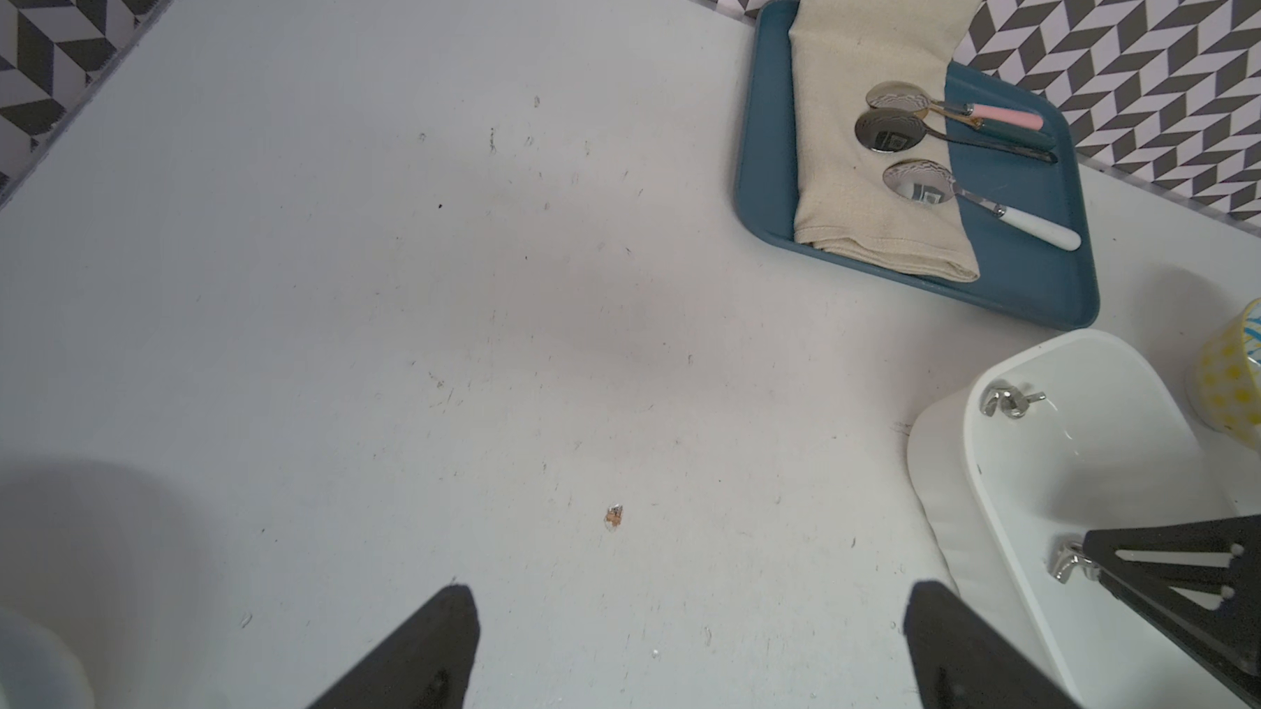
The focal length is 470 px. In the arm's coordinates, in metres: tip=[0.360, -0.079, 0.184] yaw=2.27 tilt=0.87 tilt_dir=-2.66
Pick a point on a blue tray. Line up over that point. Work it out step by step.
Blue tray: at (1036, 283)
Spot straight below the gripper: (572, 537)
Offset right in the picture ≈ 0.365 m
Offset up in the picture ≈ 0.173 m
Picture right, in the arm's axes = (cos(yaw), sin(yaw)) = (cos(2.27), sin(2.27)) = (-0.644, 0.765)
Picture up, in the arm's axes = (-sin(yaw), cos(yaw)) = (-0.765, -0.644)
Move = offset right × picture right + offset up × picture up = 0.365 × (-0.644, 0.765) + 0.173 × (-0.765, -0.644) = (-0.367, 0.168) m
Goal = tip + move = (0.360, -0.079) + (-0.367, 0.168) = (-0.007, 0.089) m
Length of the move = √((-0.367)² + 0.168²) = 0.404 m
Lined up before the move (within 0.02 m)? 0.404 ≥ 0.02, so no
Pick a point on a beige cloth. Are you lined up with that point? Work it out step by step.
Beige cloth: at (882, 24)
Spot straight below the gripper: (572, 537)
Offset right in the picture ≈ 0.228 m
Offset up in the picture ≈ 0.360 m
Picture right, in the arm's axes = (cos(yaw), sin(yaw)) = (cos(2.27), sin(2.27)) = (-0.644, 0.765)
Picture up, in the arm's axes = (-sin(yaw), cos(yaw)) = (-0.765, -0.644)
Move = offset right × picture right + offset up × picture up = 0.228 × (-0.644, 0.765) + 0.360 × (-0.765, -0.644) = (-0.422, -0.057) m
Goal = tip + move = (0.360, -0.079) + (-0.422, -0.057) = (-0.062, -0.136) m
Length of the move = √((-0.422)² + (-0.057)²) = 0.426 m
Lined up (within 0.02 m)? 0.426 ≥ 0.02, so no
